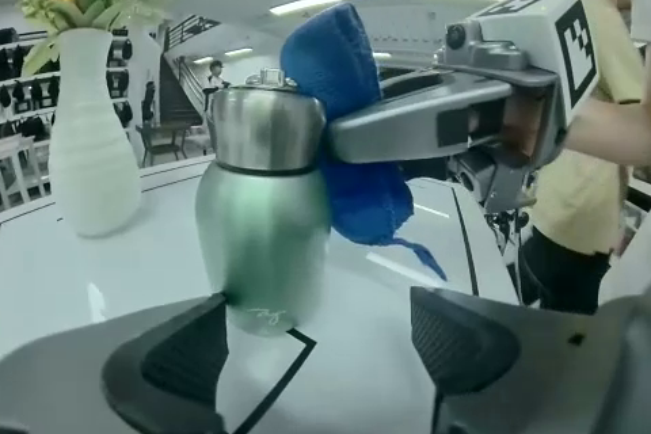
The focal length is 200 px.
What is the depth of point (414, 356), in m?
0.10
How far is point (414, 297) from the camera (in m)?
0.07
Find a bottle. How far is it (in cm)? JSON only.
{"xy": [263, 213], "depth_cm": 7.7}
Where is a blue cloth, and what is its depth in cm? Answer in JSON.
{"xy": [326, 54], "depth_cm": 10.7}
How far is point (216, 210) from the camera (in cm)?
7.7
